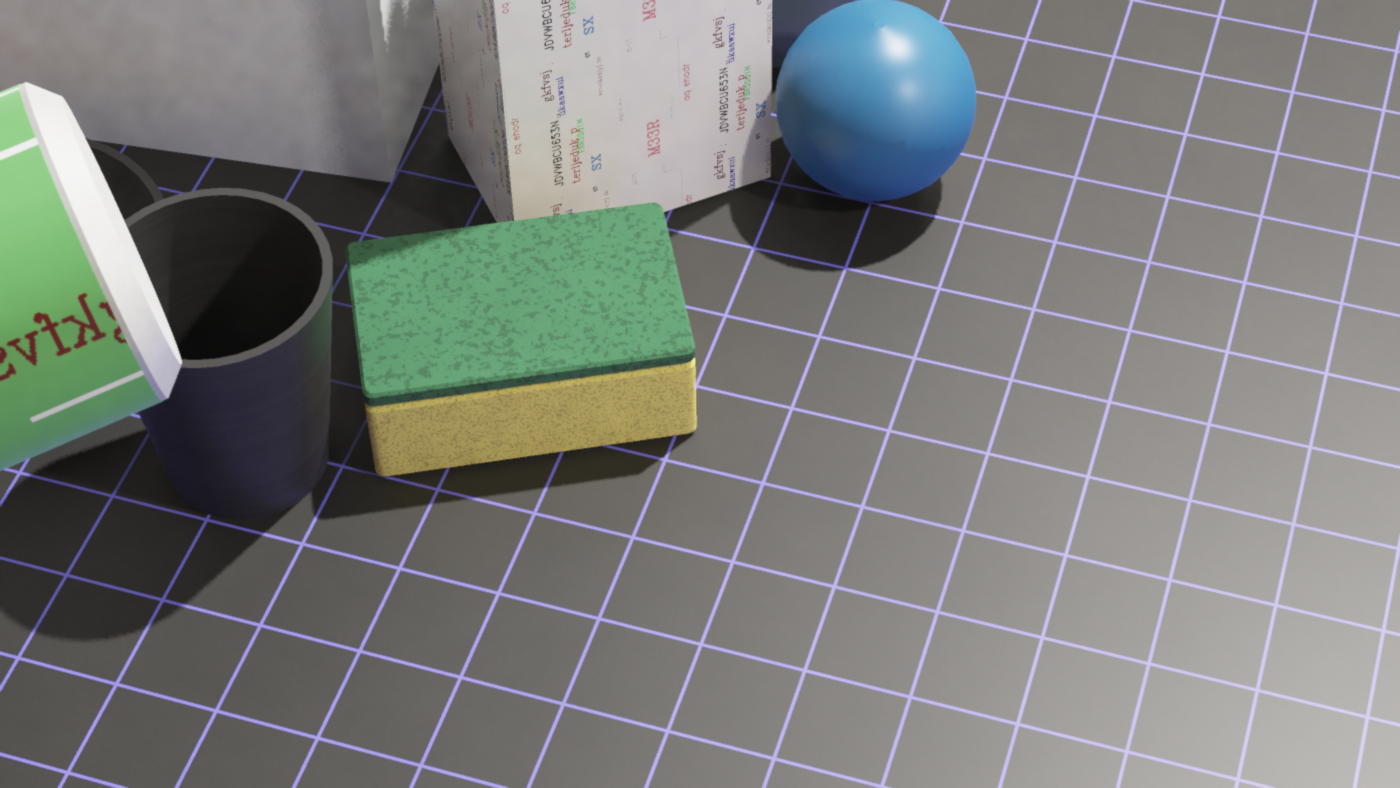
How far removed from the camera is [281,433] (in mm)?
802

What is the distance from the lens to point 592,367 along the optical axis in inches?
32.23

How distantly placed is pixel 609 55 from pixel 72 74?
19.8 centimetres

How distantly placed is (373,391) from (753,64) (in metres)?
0.173

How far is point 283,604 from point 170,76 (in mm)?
205

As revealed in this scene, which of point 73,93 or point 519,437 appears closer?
point 519,437

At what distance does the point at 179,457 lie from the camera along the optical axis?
80.8 centimetres

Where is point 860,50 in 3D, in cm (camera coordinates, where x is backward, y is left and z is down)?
(-87.2, -5.2, -11.1)

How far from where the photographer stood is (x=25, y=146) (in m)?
0.393

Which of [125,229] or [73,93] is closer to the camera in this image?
[125,229]

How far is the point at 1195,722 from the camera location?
77.9cm

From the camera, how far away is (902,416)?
0.856 m

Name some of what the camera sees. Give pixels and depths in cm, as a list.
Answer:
- sponge (521,338): 82.5 cm
- ball (875,100): 86.9 cm

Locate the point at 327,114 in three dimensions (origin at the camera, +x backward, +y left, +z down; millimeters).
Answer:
(-909, 126, -94)

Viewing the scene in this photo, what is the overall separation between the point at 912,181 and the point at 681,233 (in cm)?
8.1

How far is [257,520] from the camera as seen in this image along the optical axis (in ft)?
2.730

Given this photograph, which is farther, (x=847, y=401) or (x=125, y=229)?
(x=847, y=401)

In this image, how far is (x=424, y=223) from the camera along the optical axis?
0.915 meters
